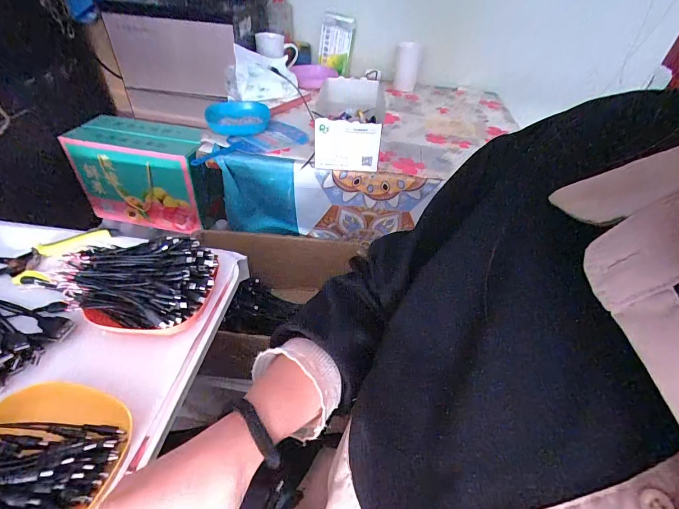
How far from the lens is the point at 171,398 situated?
1.180 feet

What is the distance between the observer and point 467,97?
3.392 feet

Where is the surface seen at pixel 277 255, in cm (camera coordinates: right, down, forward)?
(-15.0, 0.2, 85.0)

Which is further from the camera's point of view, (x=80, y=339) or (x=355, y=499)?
(x=80, y=339)

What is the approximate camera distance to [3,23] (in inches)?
29.62

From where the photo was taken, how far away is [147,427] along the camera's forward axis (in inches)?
13.06

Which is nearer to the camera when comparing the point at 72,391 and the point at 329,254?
the point at 72,391

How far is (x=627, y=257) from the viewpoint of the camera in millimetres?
138

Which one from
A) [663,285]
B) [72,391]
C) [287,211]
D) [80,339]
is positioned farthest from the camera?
[287,211]

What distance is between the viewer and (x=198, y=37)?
747 millimetres

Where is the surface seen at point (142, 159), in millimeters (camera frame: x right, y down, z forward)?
(-464, -224, 830)

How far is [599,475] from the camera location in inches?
8.37

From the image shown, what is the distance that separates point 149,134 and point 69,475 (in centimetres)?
81.3

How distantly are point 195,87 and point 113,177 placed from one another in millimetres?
305

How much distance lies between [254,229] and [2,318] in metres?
0.500

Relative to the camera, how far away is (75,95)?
0.903m

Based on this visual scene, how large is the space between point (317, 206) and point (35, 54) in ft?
2.429

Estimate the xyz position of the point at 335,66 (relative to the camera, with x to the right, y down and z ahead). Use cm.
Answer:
(-1.2, -56.7, 106.7)

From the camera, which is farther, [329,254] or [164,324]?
[329,254]

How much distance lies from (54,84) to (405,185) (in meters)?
0.889

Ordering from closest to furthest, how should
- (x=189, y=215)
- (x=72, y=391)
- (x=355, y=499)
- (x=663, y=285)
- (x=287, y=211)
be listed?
(x=663, y=285) → (x=355, y=499) → (x=72, y=391) → (x=287, y=211) → (x=189, y=215)

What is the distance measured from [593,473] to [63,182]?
1.148 metres

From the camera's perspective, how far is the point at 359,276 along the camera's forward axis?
347mm
